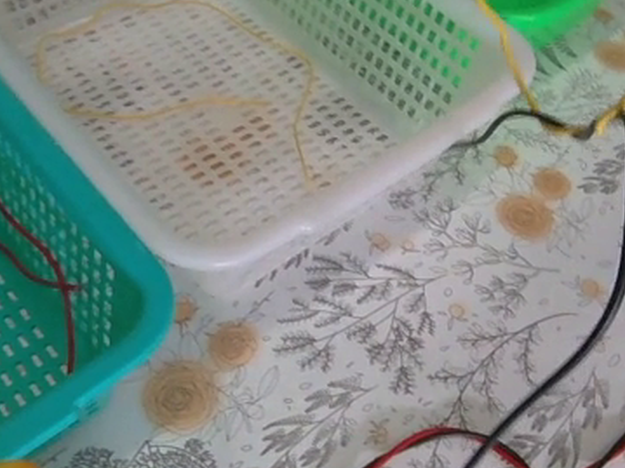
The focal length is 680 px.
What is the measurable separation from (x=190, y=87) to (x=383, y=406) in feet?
0.903

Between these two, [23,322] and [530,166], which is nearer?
[23,322]

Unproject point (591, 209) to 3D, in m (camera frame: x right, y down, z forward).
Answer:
(0.198, -0.017, 0.477)

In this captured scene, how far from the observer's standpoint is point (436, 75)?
46.1 cm

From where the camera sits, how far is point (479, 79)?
16.94 inches

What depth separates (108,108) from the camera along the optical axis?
48.8 cm

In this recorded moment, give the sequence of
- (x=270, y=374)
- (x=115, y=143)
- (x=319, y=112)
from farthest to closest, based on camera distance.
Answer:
1. (x=319, y=112)
2. (x=115, y=143)
3. (x=270, y=374)

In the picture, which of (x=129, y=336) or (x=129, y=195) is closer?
(x=129, y=336)

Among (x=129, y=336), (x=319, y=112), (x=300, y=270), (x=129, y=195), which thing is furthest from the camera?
(x=319, y=112)

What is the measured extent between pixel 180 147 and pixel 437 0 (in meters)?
0.198

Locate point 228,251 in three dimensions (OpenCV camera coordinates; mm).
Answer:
(-37, 8, 305)

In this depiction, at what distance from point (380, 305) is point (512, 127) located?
0.197 m

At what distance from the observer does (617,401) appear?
15.40 inches

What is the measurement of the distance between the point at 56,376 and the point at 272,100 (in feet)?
0.815

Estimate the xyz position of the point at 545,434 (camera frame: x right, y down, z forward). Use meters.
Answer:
(0.131, 0.112, 0.376)

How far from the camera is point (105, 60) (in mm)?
518

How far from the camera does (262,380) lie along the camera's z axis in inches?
15.05

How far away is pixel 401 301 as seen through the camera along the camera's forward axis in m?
0.420

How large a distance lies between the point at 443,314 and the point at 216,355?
0.459ft

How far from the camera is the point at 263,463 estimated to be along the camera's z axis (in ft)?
1.165

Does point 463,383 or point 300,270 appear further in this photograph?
point 300,270

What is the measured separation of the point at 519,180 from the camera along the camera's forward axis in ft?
1.604
